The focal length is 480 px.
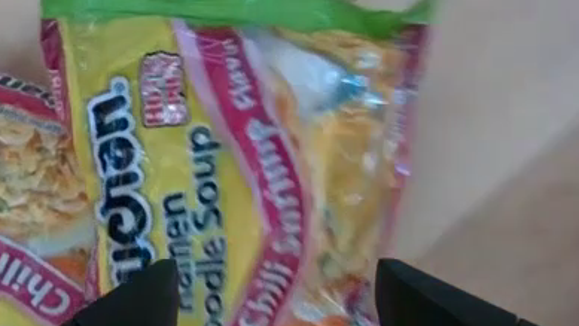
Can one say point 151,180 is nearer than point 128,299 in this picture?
No

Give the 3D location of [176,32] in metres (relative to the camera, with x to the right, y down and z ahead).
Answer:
(-0.031, -0.036, 0.132)

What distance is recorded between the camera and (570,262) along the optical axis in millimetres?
203

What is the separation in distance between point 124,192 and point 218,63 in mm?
44

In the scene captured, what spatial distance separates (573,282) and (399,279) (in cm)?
14.6

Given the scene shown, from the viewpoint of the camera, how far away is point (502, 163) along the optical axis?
7.51 inches

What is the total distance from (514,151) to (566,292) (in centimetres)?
6.6

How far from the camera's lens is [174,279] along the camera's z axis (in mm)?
96

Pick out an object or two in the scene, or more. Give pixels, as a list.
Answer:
- green-edged chili shrimp packet (258, 179)

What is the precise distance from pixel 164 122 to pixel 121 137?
0.49 inches

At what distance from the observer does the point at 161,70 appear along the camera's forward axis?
5.10 inches

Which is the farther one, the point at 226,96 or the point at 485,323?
the point at 226,96

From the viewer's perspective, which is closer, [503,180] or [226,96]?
[226,96]

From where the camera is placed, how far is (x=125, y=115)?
128 mm

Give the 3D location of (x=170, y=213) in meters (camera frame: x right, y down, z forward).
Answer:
(-0.034, 0.014, 0.133)

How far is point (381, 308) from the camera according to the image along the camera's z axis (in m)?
0.104

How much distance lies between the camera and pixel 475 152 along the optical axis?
0.619ft

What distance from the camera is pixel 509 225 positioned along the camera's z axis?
19.7 cm
